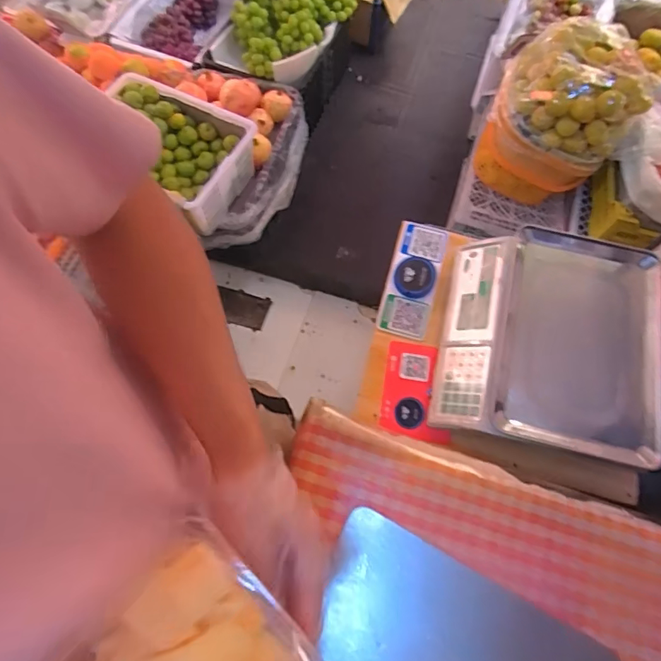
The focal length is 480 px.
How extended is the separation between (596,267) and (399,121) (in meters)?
1.259

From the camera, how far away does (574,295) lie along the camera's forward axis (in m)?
0.736

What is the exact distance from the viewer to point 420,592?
587 millimetres

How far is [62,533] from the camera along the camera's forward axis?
26.8 centimetres

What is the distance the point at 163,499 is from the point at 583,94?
1.051 metres

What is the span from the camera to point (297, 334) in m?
1.565

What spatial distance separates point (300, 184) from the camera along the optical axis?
5.409 feet

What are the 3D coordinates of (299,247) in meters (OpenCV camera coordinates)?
(-0.094, -0.281, 1.563)

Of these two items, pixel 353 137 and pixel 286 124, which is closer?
pixel 286 124

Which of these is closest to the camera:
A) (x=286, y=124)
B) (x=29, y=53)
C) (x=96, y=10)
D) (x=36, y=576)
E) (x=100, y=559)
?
(x=29, y=53)

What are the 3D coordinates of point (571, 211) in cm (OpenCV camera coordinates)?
(65.4, -32.8, 122.8)

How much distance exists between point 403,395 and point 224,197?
724 mm

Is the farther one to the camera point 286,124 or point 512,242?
point 286,124

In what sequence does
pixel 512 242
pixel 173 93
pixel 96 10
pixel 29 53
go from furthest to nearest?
pixel 96 10, pixel 173 93, pixel 512 242, pixel 29 53

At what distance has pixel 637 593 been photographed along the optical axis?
58.3 cm

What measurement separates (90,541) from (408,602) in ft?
1.369

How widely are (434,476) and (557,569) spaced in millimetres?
172

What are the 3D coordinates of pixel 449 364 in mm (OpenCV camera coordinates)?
(198, 49, 788)

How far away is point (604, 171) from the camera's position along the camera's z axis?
1.171m

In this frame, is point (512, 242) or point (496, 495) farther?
point (512, 242)

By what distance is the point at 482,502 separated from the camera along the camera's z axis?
0.611 m

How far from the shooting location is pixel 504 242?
78.1 centimetres

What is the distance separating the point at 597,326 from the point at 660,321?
9.3cm
